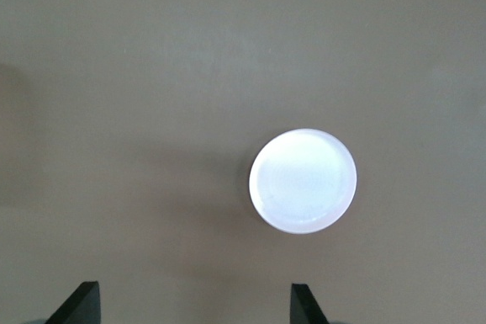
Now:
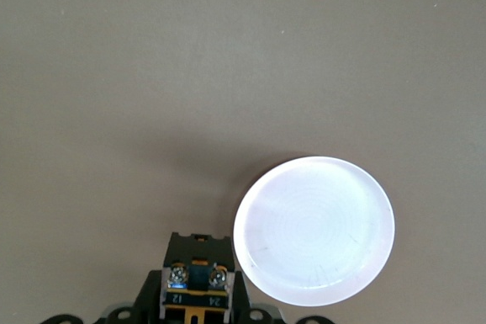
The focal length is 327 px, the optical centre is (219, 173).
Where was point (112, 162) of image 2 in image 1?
[163, 147]
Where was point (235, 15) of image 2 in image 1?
[238, 43]
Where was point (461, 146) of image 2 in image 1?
[396, 116]
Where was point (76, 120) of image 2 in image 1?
[138, 121]
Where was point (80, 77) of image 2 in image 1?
[139, 91]
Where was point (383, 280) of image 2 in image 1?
[355, 212]
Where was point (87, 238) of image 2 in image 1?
[149, 201]
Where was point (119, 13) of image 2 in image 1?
[163, 48]
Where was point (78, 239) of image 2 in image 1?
[143, 202]
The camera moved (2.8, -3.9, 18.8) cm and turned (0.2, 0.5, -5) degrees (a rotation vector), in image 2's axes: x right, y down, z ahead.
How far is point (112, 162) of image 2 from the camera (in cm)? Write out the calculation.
Same point in image 1: (163, 147)
Lens distortion: small
Corrected for the turn = (163, 147) rotated by (-0.2, -0.5, 5) degrees = (163, 143)
Parallax in x = 163 - 112 = 51 px
Pixels from centre = 163 - 219 = -56 px
Depth = (focal length × move right - pixels from centre × move ahead) / parallax = (327 × 2.8 - (-56) × 18.8) / 51 = (915.6 - (-1052.8)) / 51 = 1968.4 / 51 = 38.6 cm
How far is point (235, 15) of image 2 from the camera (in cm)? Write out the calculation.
Same point in image 1: (238, 43)
Lens distortion: small
Corrected for the turn = (238, 43) rotated by (-0.2, -0.5, 5) degrees = (246, 46)
Parallax in y = 46 - 15 = 31 px
Pixels from centre = 46 - 173 = -127 px
Depth = (focal length × move down - pixels from centre × move ahead) / parallax = (327 × (-3.9) - (-127) × 18.8) / 31 = (-1275.3 - (-2387.6)) / 31 = 1112.3 / 31 = 35.9 cm
